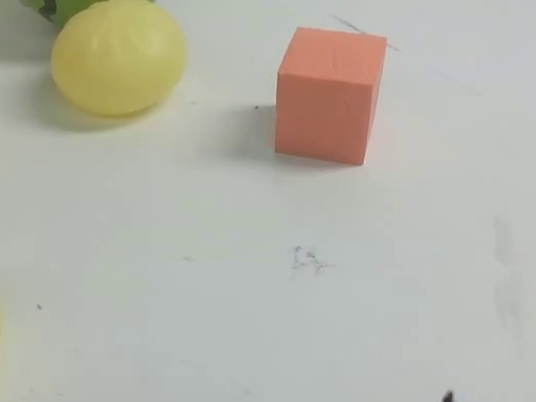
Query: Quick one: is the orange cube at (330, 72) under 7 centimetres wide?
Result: yes
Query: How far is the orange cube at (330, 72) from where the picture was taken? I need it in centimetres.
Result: 32.3 centimetres
